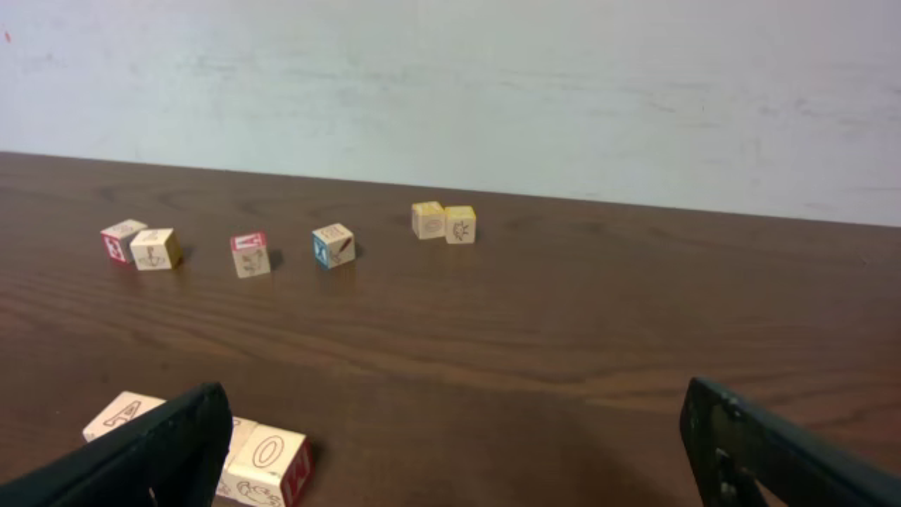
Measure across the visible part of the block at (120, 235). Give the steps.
True size ≈ 4.0 cm
Opposite edges: (112, 259), (127, 219)
Size in the image = √((127 − 112)² + (259 − 219)²) = 43 px
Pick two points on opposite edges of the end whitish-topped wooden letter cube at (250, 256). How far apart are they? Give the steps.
True size ≈ 3.6 cm
Opposite edges: (247, 235), (254, 274)
Size in the image = √((254 − 247)² + (274 − 235)²) = 40 px
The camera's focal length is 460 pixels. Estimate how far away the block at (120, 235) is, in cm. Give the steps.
Depth = focal length × true size / size in the image = 460 × 4.0 / 43 = 42.8 cm
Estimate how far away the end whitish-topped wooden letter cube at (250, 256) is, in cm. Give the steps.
Depth = focal length × true size / size in the image = 460 × 3.6 / 40 = 41.4 cm
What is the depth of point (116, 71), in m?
0.60
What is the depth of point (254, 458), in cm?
23.1
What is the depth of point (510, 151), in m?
0.56
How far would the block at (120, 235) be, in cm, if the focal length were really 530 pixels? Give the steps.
Depth = focal length × true size / size in the image = 530 × 4.0 / 43 = 49.3 cm
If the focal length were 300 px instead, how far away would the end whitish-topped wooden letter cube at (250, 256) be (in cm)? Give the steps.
Depth = focal length × true size / size in the image = 300 × 3.6 / 40 = 27.0 cm
